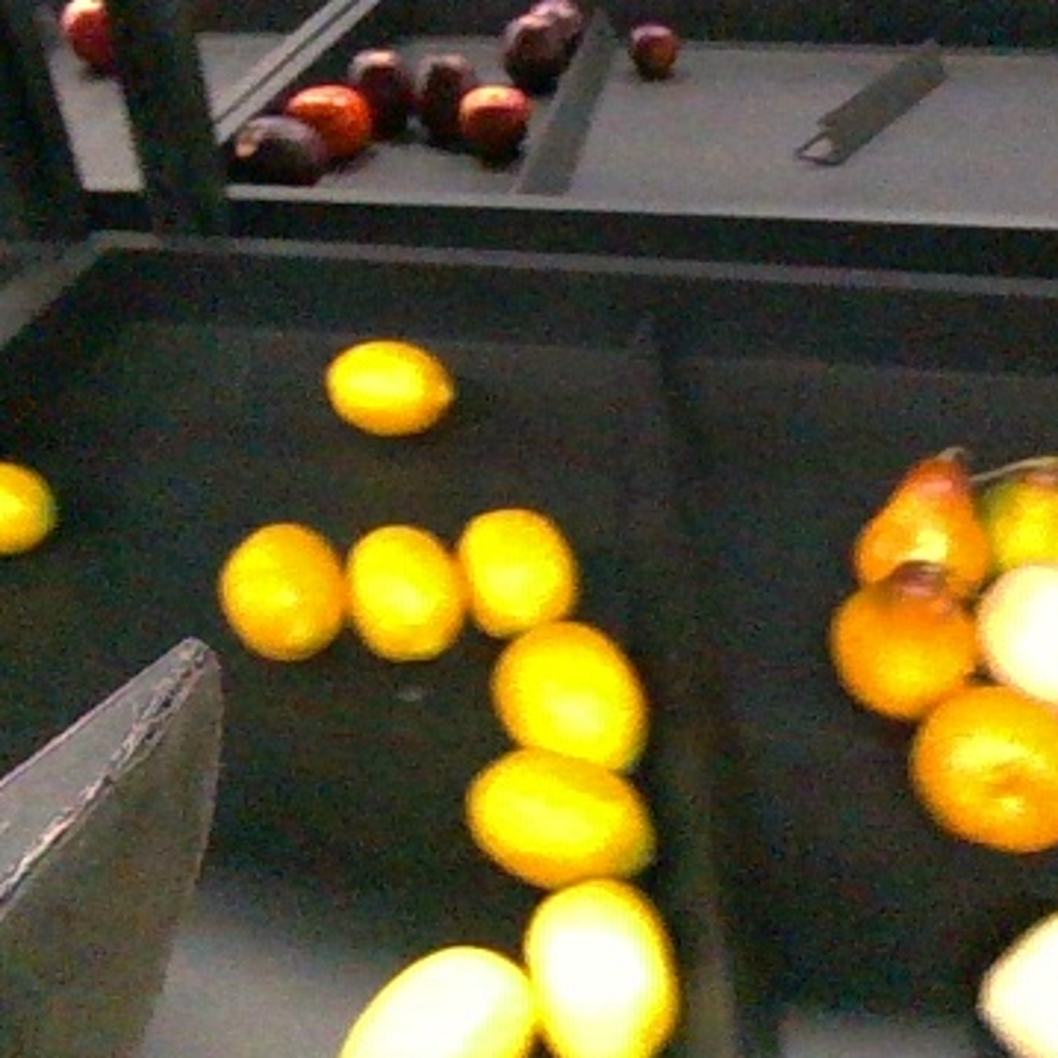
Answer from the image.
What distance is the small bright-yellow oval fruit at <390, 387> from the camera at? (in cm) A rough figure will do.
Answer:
I'd say 84 cm.
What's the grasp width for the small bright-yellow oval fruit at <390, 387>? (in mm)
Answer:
Something like 90 mm.
